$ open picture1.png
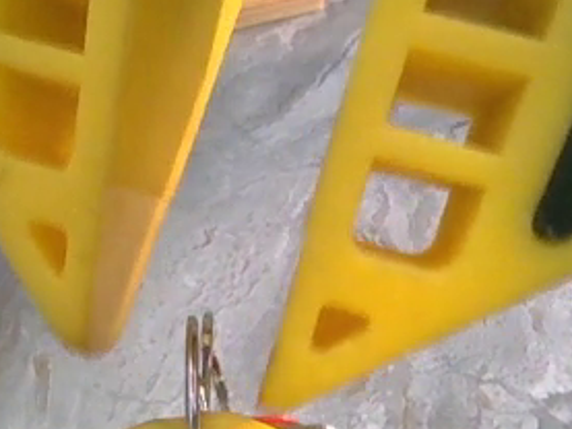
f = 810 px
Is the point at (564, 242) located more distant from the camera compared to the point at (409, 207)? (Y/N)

N

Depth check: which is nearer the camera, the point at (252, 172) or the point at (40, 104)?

the point at (40, 104)

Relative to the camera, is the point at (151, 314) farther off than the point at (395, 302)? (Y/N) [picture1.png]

Y

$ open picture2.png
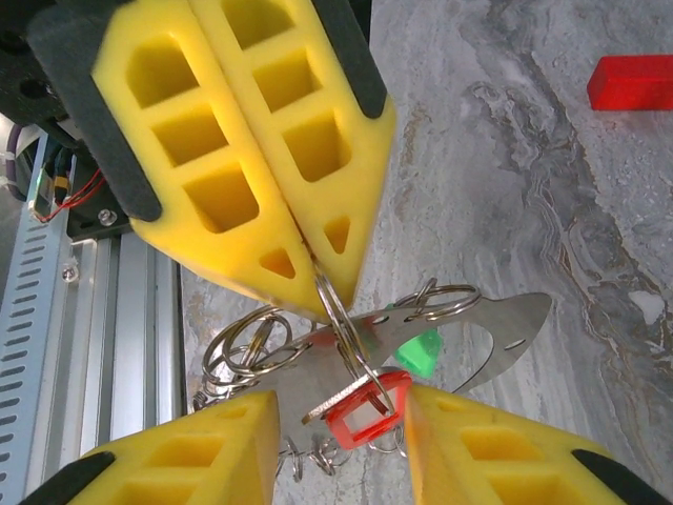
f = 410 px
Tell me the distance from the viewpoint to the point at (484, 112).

0.34 m

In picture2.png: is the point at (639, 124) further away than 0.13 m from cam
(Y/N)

Y

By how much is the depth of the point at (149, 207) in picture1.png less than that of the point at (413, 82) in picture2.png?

0.27 m

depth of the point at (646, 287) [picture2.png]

0.26 m

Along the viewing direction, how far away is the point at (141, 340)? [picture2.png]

0.28 m

